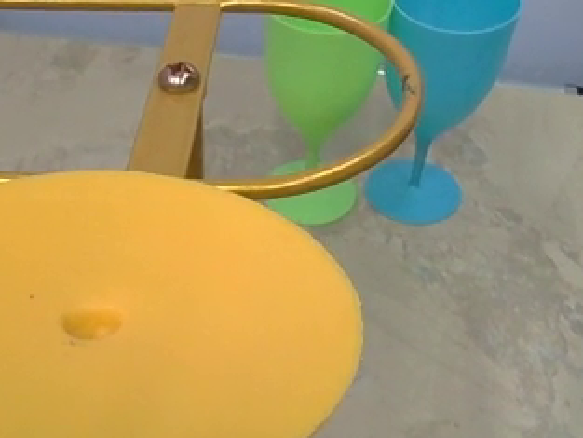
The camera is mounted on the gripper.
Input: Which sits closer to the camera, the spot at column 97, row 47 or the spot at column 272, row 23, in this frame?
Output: spot at column 272, row 23
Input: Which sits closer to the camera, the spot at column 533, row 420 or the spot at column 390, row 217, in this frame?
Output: spot at column 533, row 420
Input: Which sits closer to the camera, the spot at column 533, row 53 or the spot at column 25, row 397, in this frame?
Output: spot at column 25, row 397
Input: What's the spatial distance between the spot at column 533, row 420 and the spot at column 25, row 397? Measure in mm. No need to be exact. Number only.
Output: 470
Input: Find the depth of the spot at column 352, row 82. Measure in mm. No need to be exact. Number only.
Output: 548
